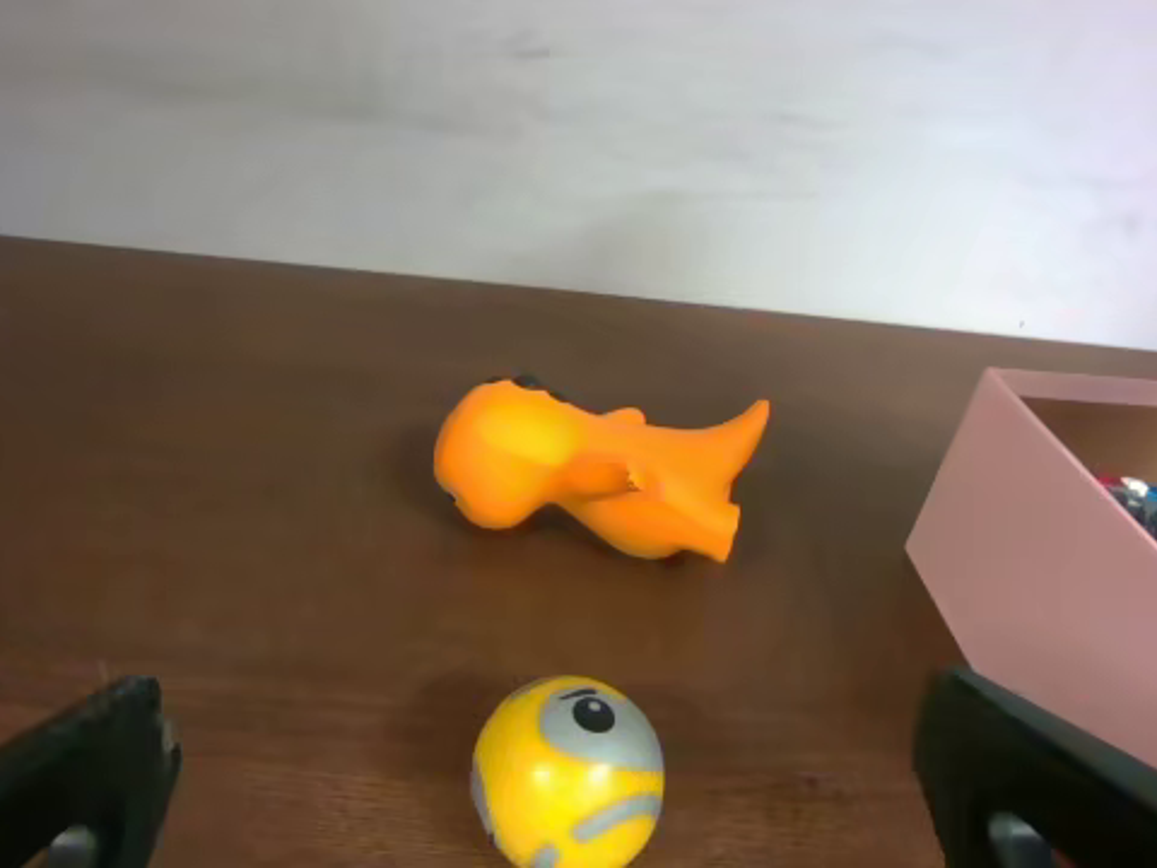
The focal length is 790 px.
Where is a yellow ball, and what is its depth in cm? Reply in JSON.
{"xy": [567, 751], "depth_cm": 22.0}
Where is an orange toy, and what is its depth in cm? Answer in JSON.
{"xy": [637, 478], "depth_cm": 32.1}
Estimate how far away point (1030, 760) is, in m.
0.07
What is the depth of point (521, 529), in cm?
37.2
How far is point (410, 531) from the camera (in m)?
0.36
